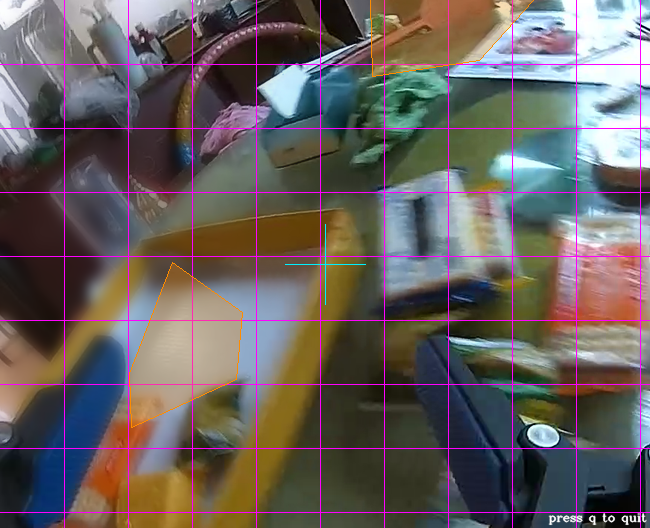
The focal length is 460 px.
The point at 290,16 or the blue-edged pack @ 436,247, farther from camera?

Farther: the point at 290,16

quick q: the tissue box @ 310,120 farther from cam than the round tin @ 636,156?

Yep.

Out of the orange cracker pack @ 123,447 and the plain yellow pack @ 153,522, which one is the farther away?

That's the orange cracker pack.

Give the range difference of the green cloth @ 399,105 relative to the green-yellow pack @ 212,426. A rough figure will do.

It's 197 millimeters deeper.

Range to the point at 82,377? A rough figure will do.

It's 86 millimeters away.

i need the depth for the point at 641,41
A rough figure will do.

Around 388 millimeters.

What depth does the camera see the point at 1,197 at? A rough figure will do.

About 1082 millimeters from the camera.

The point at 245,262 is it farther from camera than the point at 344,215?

Yep.

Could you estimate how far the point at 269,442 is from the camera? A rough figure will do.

It's roughly 223 millimeters from the lens.

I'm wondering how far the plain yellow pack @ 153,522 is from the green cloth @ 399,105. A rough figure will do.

roughly 422 millimeters

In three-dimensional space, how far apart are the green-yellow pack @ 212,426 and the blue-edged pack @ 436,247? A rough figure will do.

Around 167 millimeters, point to point.

